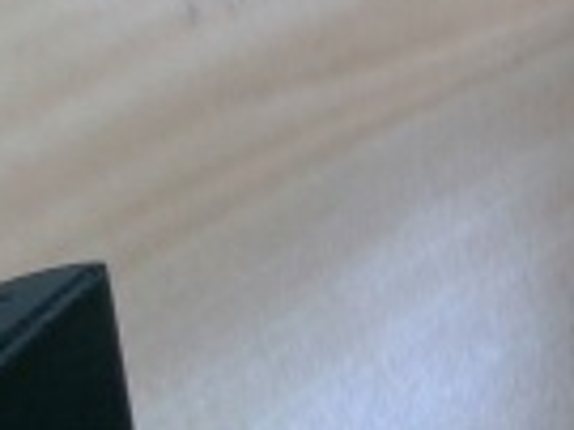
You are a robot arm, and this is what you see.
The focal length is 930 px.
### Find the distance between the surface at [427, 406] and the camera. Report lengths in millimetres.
168 mm

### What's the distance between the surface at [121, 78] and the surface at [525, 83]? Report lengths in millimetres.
85 mm

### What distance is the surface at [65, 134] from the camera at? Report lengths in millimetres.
208 mm

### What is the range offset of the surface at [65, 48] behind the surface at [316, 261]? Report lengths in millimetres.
33 mm

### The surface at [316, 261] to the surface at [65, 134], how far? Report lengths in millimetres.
60 mm

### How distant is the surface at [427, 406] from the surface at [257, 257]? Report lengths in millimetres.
45 mm

